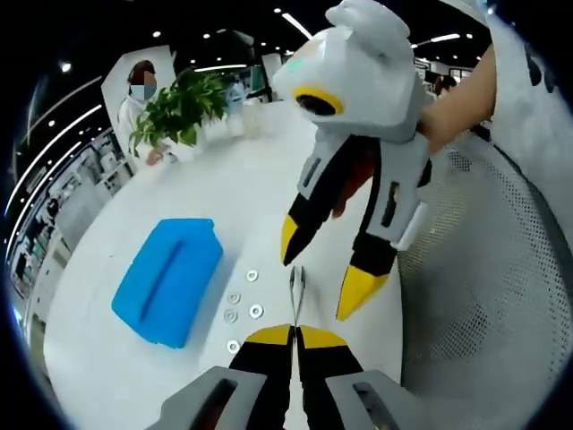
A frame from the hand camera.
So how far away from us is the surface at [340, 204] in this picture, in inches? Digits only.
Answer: 6.6
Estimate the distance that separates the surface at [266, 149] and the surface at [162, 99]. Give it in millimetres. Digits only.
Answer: 407
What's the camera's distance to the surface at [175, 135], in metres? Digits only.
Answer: 0.461
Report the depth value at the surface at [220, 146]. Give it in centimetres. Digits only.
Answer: 61.8
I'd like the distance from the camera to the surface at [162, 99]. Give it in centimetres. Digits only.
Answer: 37.3
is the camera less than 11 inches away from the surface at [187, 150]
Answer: No.
